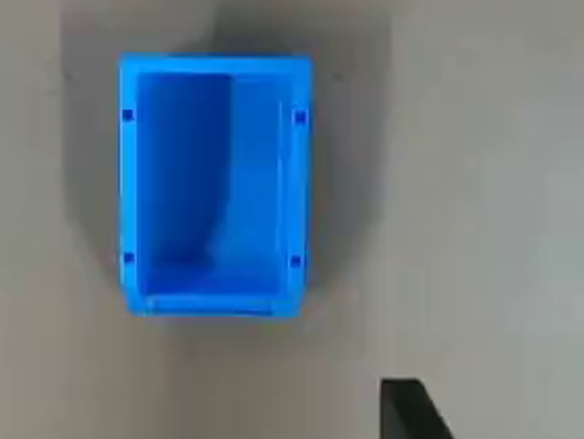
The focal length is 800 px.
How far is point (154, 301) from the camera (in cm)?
52.8
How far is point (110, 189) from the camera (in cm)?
56.6
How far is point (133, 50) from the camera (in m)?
0.552
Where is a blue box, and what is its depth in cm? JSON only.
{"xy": [214, 127], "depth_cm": 55.3}
